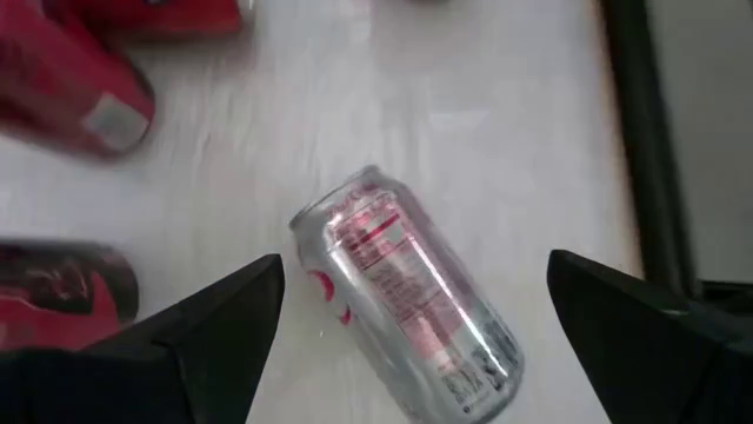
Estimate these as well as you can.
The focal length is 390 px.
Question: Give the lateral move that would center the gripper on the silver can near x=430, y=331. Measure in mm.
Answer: 14 millimetres to the right

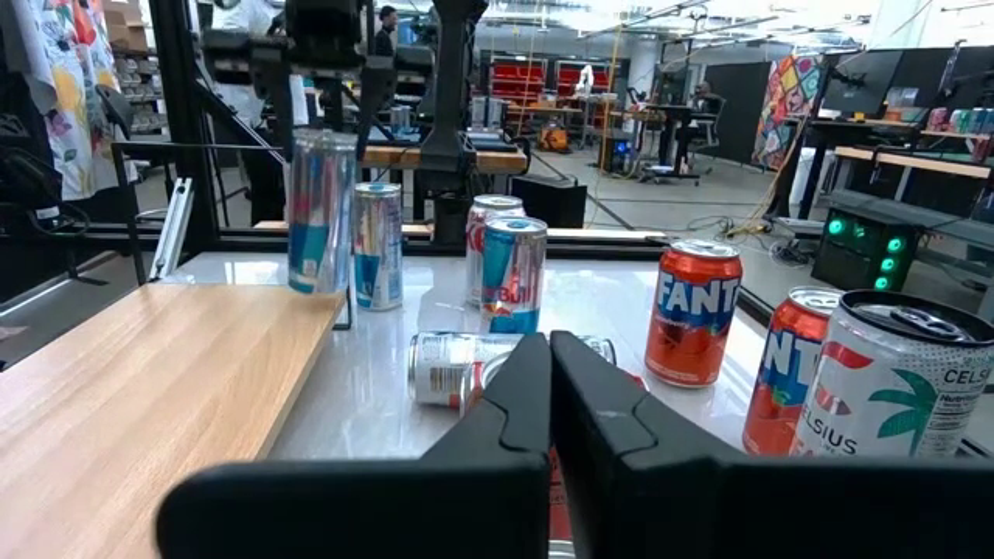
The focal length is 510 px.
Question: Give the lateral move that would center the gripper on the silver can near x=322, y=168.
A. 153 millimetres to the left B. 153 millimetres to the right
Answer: A

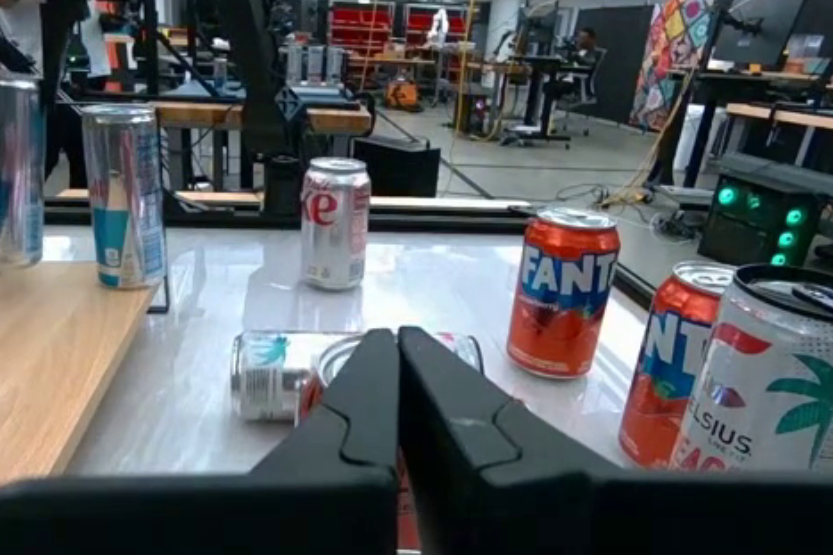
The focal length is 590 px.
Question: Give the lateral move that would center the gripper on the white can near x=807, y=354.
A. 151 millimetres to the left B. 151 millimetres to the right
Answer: B

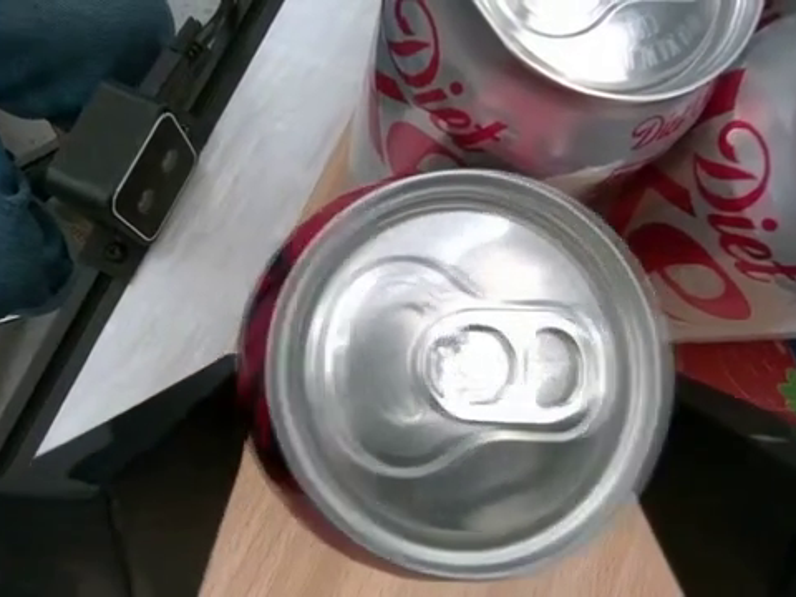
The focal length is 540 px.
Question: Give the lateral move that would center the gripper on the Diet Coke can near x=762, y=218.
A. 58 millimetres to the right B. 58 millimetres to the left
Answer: A

